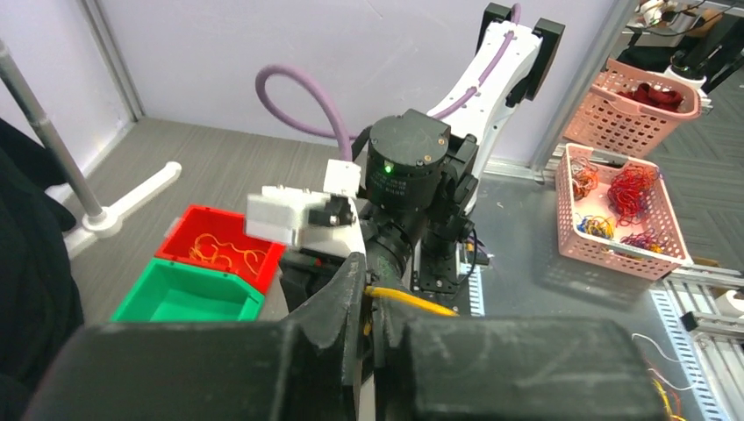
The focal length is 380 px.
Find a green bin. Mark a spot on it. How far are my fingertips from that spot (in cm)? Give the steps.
Where the fingertips would meet: pixel (365, 258), depth ≈ 14.9 cm
Green bin: pixel (182, 293), depth ≈ 64.2 cm
Ahead = object depth - fingertip depth = 64.2 - 14.9 = 49.3 cm
Right of the fingertips ≈ -32.0 cm
Down from the fingertips ≈ 11.9 cm
Straight-line distance = √(ahead² + right² + down²) = √(49.3² + (-32.0)² + 11.9²) = 60.0 cm
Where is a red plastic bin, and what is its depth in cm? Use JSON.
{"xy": [212, 225], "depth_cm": 69.4}
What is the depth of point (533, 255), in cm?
76.9
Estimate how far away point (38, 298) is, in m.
0.523
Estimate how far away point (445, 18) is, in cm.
72.0
